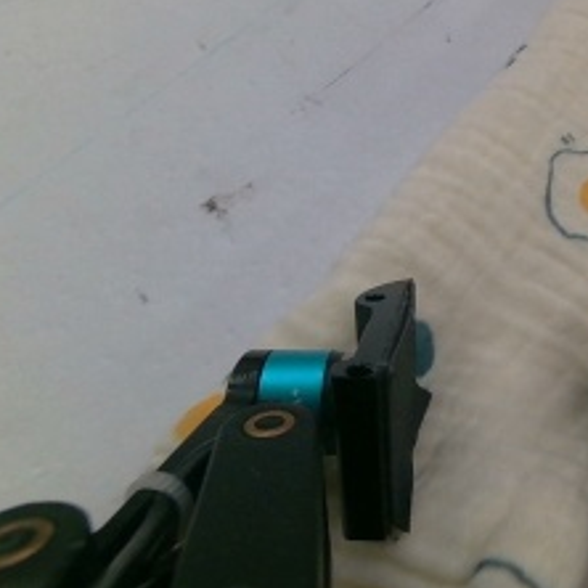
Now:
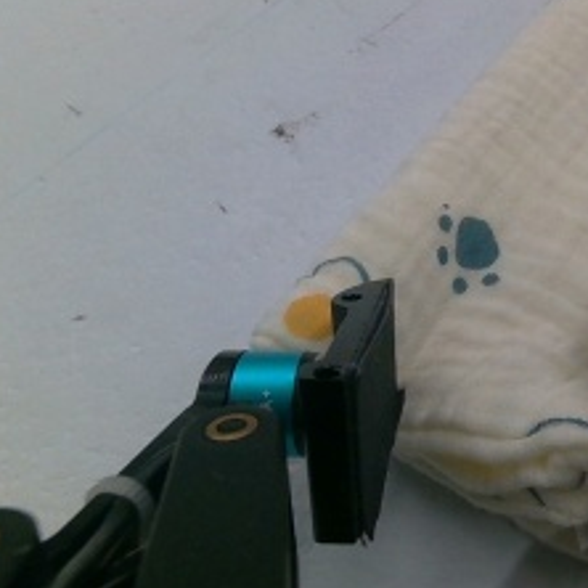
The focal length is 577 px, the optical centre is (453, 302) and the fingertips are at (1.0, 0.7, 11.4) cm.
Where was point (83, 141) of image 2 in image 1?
out of view
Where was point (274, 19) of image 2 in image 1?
[210, 70]
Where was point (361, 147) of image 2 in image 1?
[300, 226]
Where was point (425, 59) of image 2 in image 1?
[374, 123]
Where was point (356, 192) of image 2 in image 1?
[293, 281]
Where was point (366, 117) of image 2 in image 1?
[308, 191]
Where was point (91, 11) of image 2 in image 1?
[4, 54]
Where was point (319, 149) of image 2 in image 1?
[254, 228]
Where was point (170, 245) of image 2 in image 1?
[83, 341]
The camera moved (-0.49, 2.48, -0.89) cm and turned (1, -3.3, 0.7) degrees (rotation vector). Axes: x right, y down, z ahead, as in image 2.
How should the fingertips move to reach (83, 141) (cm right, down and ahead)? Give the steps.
Match in image 1: out of view, so can't triangulate
Estimated depth: about 14.8 cm
Right of the camera = (x - centre x) * depth / focal length = (83 - 453) * 14.8 / 577 = -9.5 cm
Down from the camera = (y - centre y) * depth / focal length = (141 - 302) * 14.8 / 577 = -4.1 cm
From the fingertips = (right, down, depth) - fingertips = (-9.5, -4.1, 14.8) - (1.0, 0.7, 11.4) = (-10.5, -4.8, 3.4) cm
Would closing now pinch that exact spot? no
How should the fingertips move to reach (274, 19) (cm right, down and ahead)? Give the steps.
Match in image 1: (210, 70)
Lens distortion: small
Without the rotation = (210, 70) rotated by (-1, 3.3, -0.7) degrees = (247, 89)
Disparity in y = 89 - 19 = 70 px
Pixels from centre = 89 - 302 = -213 px
Depth = (focal length * move down - pixels from centre * move ahead) / disparity = (577 * 2.48 - (-213) * (-0.89)) / 70 = (1430.96 - 189.57) / 70 = 1241.39 / 70 = 17.7 cm
Right of the camera = (x - centre x) * depth / focal length = (274 - 453) * 17.7 / 577 = -5.5 cm
Down from the camera = (y - centre y) * depth / focal length = (19 - 302) * 17.7 / 577 = -8.7 cm
From the fingertips = (right, down, depth) - fingertips = (-5.5, -8.7, 17.7) - (1.0, 0.7, 11.4) = (-6.5, -9.4, 6.3) cm
Would closing now pinch that exact spot? no
